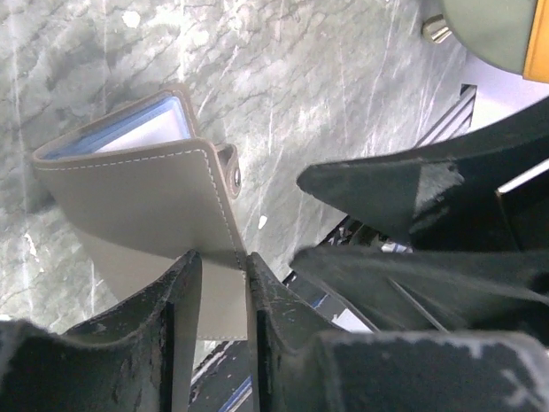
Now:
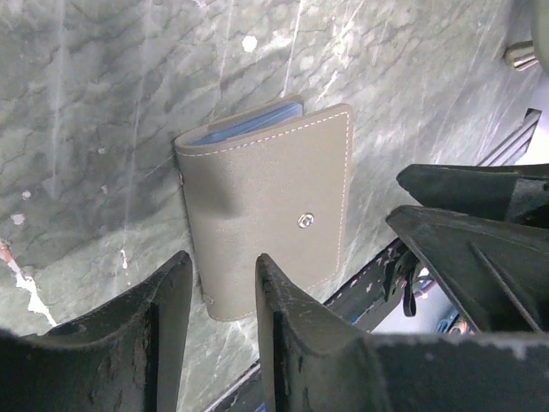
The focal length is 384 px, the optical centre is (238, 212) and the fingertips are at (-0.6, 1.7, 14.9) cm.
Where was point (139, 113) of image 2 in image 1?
[18, 91]
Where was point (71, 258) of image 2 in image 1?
out of view
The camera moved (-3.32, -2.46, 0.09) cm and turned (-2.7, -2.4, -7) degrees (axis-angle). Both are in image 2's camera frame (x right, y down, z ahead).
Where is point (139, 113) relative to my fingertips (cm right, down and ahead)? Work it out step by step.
Same point in image 1: (18, 91)
Lens distortion: small
Without the rotation = (18, 91) rotated by (2.7, 2.4, 7) degrees = (52, 49)
Shift in x = 52 − 139 = -87 px
Pixels from centre = 52 − 238 = -186 px
Depth = (focal length × move right − pixels from centre × move ahead) / shift = (384 × (-3.32) − (-186) × 0.09) / (-87) = (-1274.88 − (-16.74)) / (-87) = -1258.14 / (-87) = 14.5 cm
Right of the camera = (x − centre x) × depth / focal length = (139 − 238) × 14.5 / 384 = -3.7 cm
Down from the camera = (y − centre y) × depth / focal length = (113 − 212) × 14.5 / 384 = -3.7 cm
From the fingertips = (right, down, depth) − fingertips = (-3.7, -3.7, 14.5) − (-0.6, 1.7, 14.9) = (-3.1, -5.4, -0.4) cm
Is that point where the fingertips would close? no
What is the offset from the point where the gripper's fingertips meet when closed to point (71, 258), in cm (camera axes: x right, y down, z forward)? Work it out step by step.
Same point in image 1: out of view, so can't triangulate
Estimated depth ≈ 14.8 cm
Right of the camera = (x − centre x) × depth / focal length = (71 − 238) × 14.8 / 384 = -6.4 cm
Down from the camera = (y − centre y) × depth / focal length = (258 − 212) × 14.8 / 384 = 1.8 cm
From the fingertips = (right, down, depth) − fingertips = (-6.4, 1.8, 14.8) − (-0.6, 1.7, 14.9) = (-5.8, 0.1, -0.1) cm
Is that point where the fingertips would close? no
